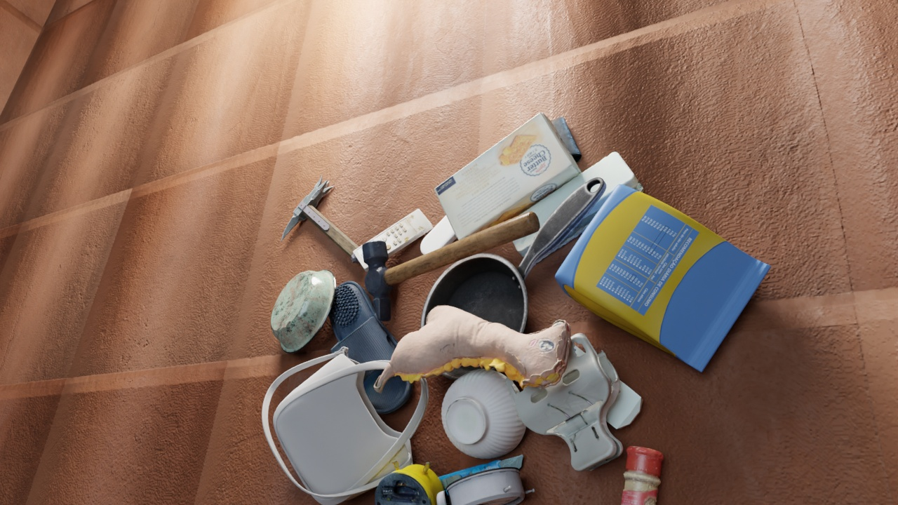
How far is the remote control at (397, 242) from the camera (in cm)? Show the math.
Opposite edges: (358, 262), (427, 217)
Real span across the line of sight ~ 13.9 cm
Span in pixels = sqrt((427 - 358)**2 + (262 - 217)**2) = 82 px
Focal length ~ 640 px
Depth = focal length * real span / span in pixels = 640 * 13.9 / 82 = 108.5 cm
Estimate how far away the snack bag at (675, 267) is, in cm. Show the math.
Opposite edges: (585, 231), (735, 322)
Real span across the line of sight ~ 21.9 cm
Span in pixels = sqrt((735 - 585)**2 + (322 - 231)**2) = 175 px
Depth = focal length * real span / span in pixels = 640 * 21.9 / 175 = 80.1 cm
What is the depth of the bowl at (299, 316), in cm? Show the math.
Opposite edges: (325, 269), (284, 351)
Real span across the line of sight ~ 15.6 cm
Span in pixels = sqrt((325 - 284)**2 + (351 - 269)**2) = 92 px
Depth = focal length * real span / span in pixels = 640 * 15.6 / 92 = 108.5 cm
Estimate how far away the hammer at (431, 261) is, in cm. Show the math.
Opposite edges: (375, 309), (534, 214)
Real span across the line of sight ~ 27.4 cm
Span in pixels = sqrt((534 - 375)**2 + (309 - 214)**2) = 185 px
Depth = focal length * real span / span in pixels = 640 * 27.4 / 185 = 94.8 cm
